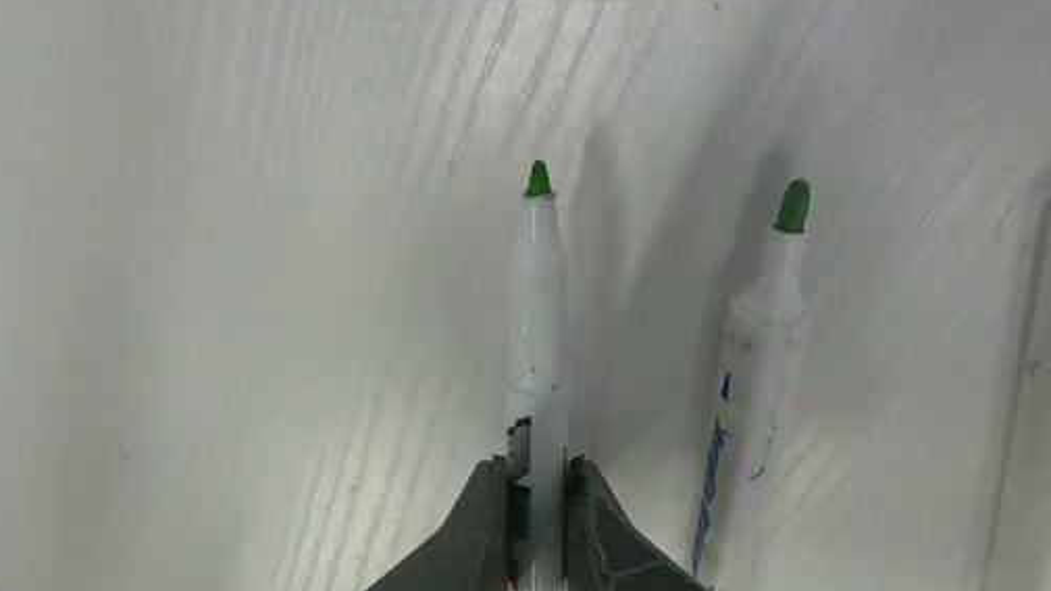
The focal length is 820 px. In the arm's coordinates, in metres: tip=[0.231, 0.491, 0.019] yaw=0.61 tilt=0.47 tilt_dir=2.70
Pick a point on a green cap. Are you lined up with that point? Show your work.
Green cap: pixel (793, 209)
Going straight down, the gripper lands at: (541, 470)
Offset right in the image ≈ 0.037 m
Offset up in the image ≈ 0.052 m
Image right, in the arm's axes = (cos(yaw), sin(yaw)) = (cos(0.61), sin(0.61)) = (0.820, 0.573)
Image up, in the arm's axes = (-sin(yaw), cos(yaw)) = (-0.573, 0.820)
Move = offset right * image right + offset up * image up = 0.037 * (0.820, 0.573) + 0.052 * (-0.573, 0.820) = (0.001, 0.064) m
Goal = tip + move = (0.231, 0.491) + (0.001, 0.064) = (0.232, 0.555) m
Length of the move = sqrt(0.001^2 + 0.064^2) = 0.064 m
Lined up (within 0.02 m)? 0.064 >= 0.02, so no
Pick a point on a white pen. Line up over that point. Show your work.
White pen: pixel (535, 392)
Going straight down, the gripper lands at: (541, 470)
Offset right in the image ≈ 0.002 m
Offset up in the image ≈ 0.023 m
Image right, in the arm's axes = (cos(yaw), sin(yaw)) = (cos(0.61), sin(0.61)) = (0.820, 0.573)
Image up, in the arm's axes = (-sin(yaw), cos(yaw)) = (-0.573, 0.820)
Move = offset right * image right + offset up * image up = 0.002 * (0.820, 0.573) + 0.023 * (-0.573, 0.820) = (-0.012, 0.020) m
Goal = tip + move = (0.231, 0.491) + (-0.012, 0.020) = (0.219, 0.511) m
Length of the move = sqrt((-0.012)^2 + 0.020^2) = 0.023 m
Lined up to begin with (within 0.02 m)? 0.023 >= 0.02, so no
